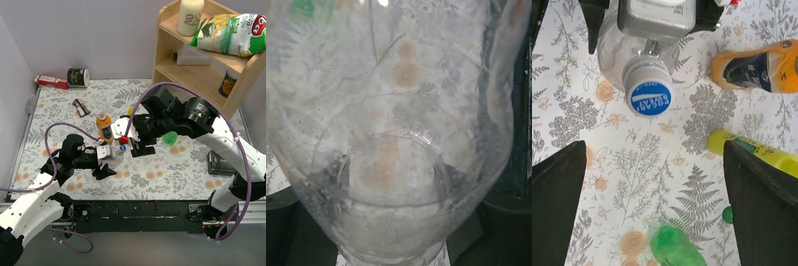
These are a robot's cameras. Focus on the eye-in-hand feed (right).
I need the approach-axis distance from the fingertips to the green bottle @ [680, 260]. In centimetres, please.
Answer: 2.8 cm
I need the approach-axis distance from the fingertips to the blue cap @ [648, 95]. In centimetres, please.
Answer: 4.2 cm
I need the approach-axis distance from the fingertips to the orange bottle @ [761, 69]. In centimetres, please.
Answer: 20.3 cm
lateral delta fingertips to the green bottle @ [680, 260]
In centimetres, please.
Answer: 3.4 cm right
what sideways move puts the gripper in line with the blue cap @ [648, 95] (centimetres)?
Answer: 0.3 cm left
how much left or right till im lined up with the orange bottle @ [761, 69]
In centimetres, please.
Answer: 13.3 cm right
